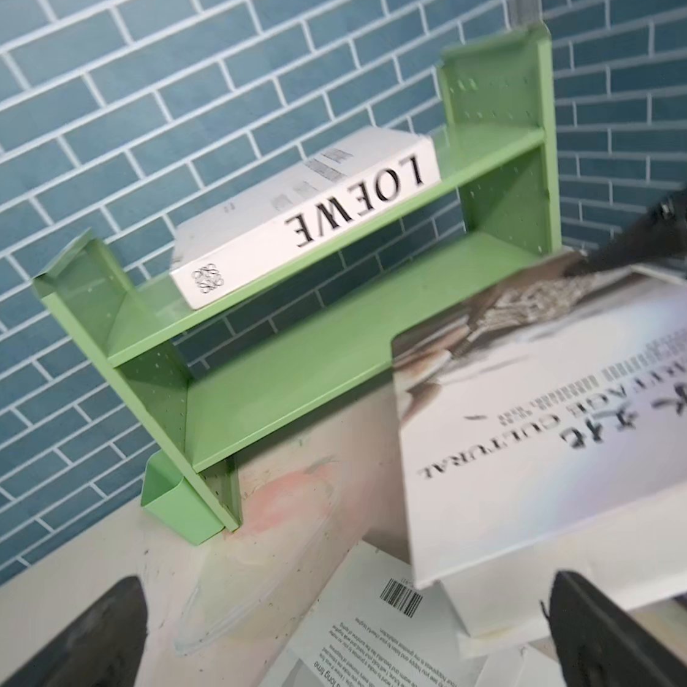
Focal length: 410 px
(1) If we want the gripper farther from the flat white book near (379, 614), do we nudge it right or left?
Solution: left
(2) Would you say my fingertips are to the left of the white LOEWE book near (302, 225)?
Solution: no
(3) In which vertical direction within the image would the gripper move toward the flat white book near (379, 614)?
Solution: down
